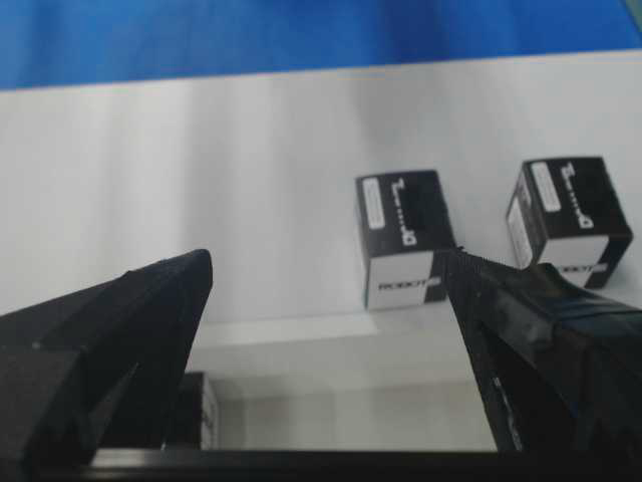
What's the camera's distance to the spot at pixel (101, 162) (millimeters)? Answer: 462 millimeters from the camera.
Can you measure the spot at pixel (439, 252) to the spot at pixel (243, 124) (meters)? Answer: Around 0.204 meters.
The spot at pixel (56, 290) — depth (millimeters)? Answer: Estimated at 400 millimeters.
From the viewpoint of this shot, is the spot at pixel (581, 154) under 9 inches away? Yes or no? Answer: no
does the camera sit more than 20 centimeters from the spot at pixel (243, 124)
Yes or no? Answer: yes
